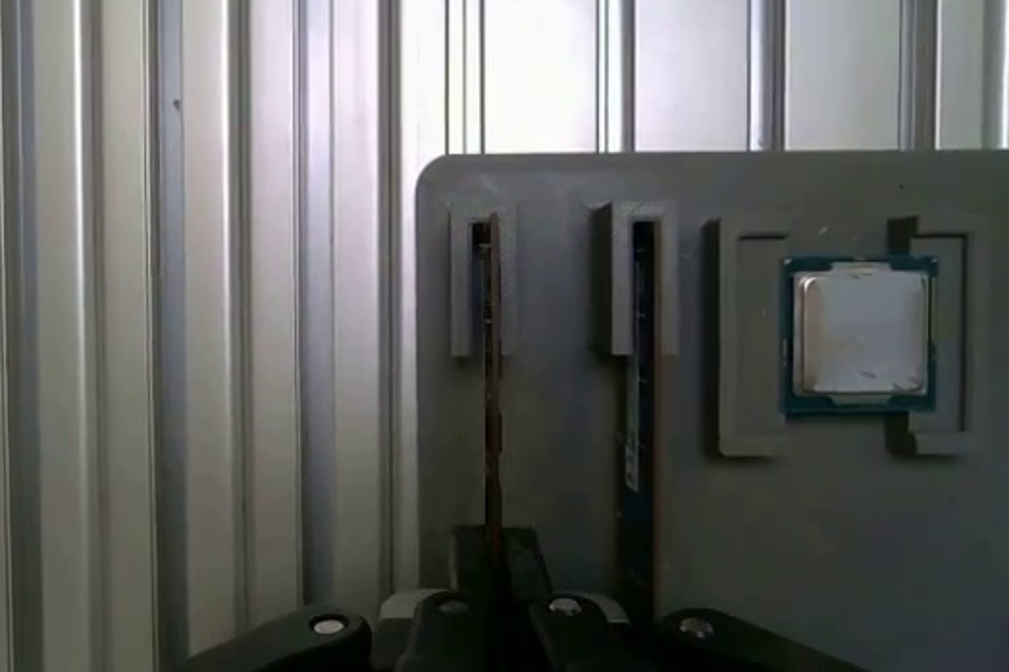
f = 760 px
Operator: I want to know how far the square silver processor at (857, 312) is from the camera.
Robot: 178 millimetres
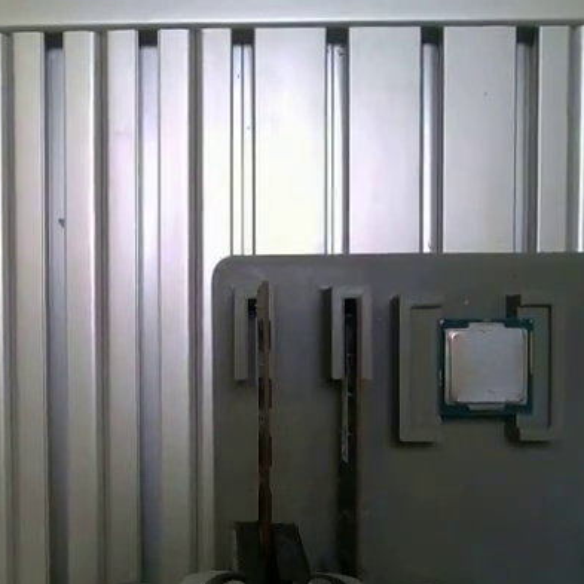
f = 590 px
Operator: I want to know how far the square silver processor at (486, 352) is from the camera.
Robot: 224 millimetres
